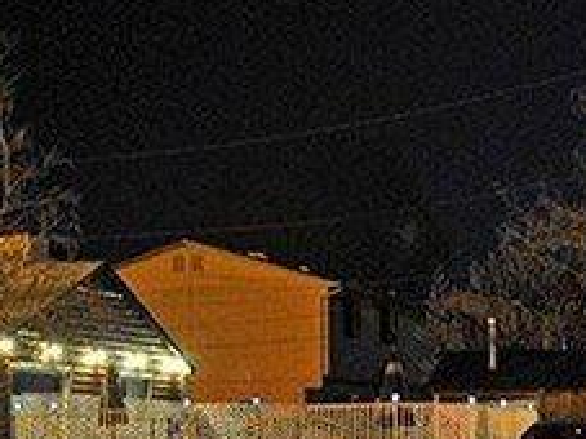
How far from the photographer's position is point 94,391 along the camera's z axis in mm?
48864

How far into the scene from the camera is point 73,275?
1560 inches

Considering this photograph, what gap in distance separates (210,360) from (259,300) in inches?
83.1

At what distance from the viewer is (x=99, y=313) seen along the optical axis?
4846cm

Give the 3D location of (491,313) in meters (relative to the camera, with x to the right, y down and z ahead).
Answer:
(5.94, 2.84, 71.42)

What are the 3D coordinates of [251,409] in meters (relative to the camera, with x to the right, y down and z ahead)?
(-0.68, 3.18, 40.22)

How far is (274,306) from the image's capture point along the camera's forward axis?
6428 centimetres

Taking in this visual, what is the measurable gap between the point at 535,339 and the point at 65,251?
3489 centimetres

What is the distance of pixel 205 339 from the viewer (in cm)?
6488

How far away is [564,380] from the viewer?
59866 millimetres

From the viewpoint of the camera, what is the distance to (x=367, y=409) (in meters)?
39.7

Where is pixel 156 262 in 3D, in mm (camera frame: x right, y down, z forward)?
(-3600, 1146, 64763)

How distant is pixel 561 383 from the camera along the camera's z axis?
195ft

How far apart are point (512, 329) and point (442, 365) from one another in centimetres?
1422

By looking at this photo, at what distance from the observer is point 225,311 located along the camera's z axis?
212 ft
